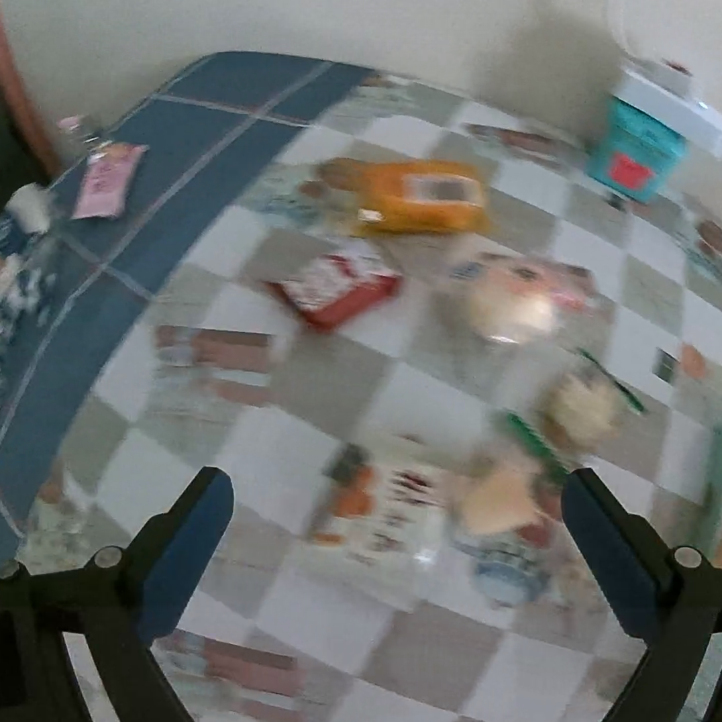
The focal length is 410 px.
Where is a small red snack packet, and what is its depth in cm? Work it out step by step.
Position in the image: (342, 283)
Endpoints: (294, 309), (382, 260)
Size in the image = sqrt((382 - 294)^2 + (309 - 260)^2) = 101 px
Physical size ≈ 6.5 cm
Depth = focal length * physical size / size in the image = 410 * 6.5 / 101 = 26.4 cm
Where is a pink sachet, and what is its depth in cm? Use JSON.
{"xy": [110, 169], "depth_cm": 28.7}
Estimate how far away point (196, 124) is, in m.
0.360
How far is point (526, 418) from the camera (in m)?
0.246
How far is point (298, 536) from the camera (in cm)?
21.2
